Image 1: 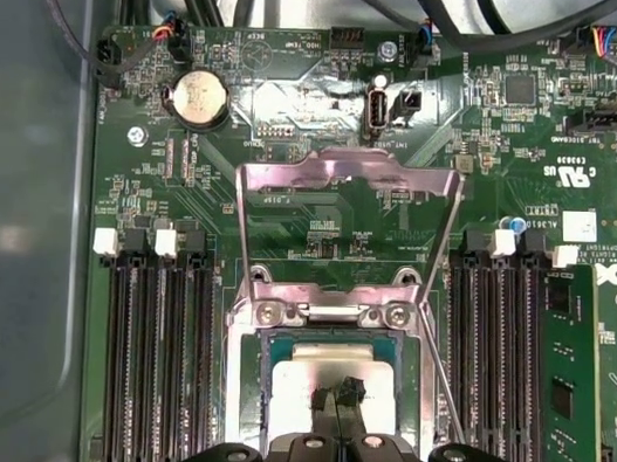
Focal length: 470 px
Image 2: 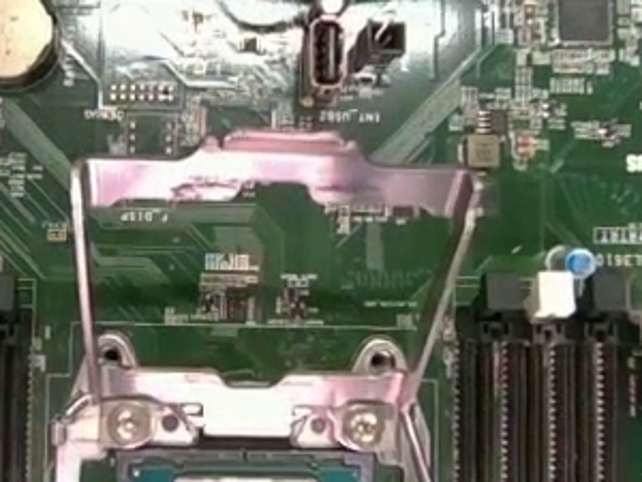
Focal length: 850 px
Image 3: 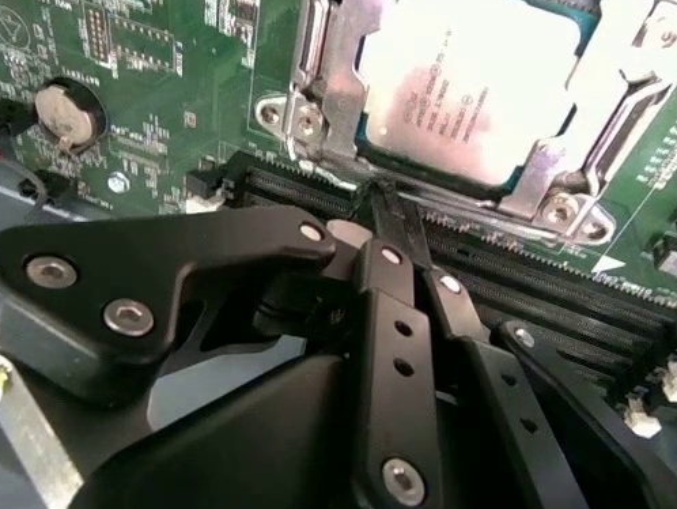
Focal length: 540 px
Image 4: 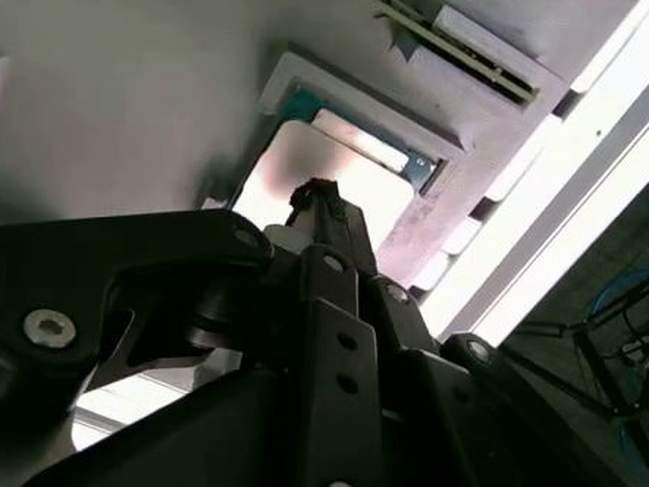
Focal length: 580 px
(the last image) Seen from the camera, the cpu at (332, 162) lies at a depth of 16.0 centimeters.
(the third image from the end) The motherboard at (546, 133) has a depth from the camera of 19.0 centimeters.
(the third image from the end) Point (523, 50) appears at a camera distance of 19.0 centimeters.
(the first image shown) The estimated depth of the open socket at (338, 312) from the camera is 16.9 centimeters.
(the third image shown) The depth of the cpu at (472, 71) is 12.0 centimeters.
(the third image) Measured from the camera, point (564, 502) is 7.2 centimeters away.
